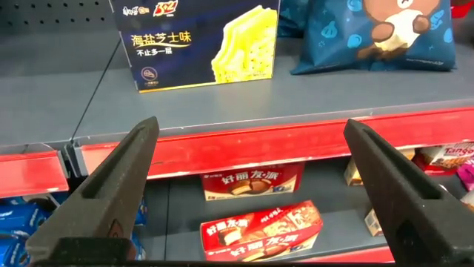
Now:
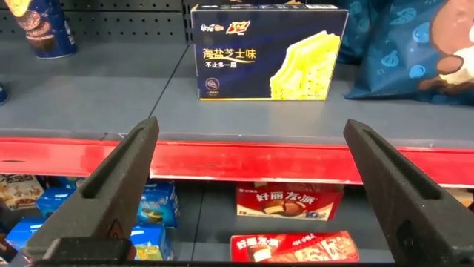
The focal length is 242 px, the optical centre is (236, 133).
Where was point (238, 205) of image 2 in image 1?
[206, 191]
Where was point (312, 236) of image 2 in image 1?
[278, 210]
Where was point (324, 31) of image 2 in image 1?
[260, 6]
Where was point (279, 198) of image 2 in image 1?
[245, 178]
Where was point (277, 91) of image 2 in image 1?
[221, 74]
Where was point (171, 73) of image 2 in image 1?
[105, 66]
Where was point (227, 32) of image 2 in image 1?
[154, 14]
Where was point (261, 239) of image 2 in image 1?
[230, 221]
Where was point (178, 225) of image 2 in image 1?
[147, 220]
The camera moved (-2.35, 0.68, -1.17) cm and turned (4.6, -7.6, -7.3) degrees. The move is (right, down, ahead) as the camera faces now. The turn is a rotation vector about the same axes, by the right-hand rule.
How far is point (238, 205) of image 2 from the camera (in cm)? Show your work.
In image 1: (206, 191)
Lens distortion: small
Corrected for the turn = (206, 191) rotated by (-4.6, 7.6, 7.3) degrees = (229, 209)
Parallax in x = 229 − 238 = -9 px, too small to triangulate
Estimated depth ≈ 62.6 cm
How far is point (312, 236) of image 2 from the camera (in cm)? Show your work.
In image 1: (278, 210)
Lens distortion: small
Corrected for the turn = (278, 210) rotated by (-4.6, 7.6, 7.3) degrees = (302, 242)
Parallax in x = 302 − 312 = -10 px
Pixels from centre = 302 − 236 = 66 px
Depth = (focal length × move right − pixels from centre × move ahead) / parallax = (242 × (-2.35) − 66 × (-1.17)) / (-10) = (-568.7 − (-77.22)) / (-10) = -491.48 / (-10) = 49.1 cm
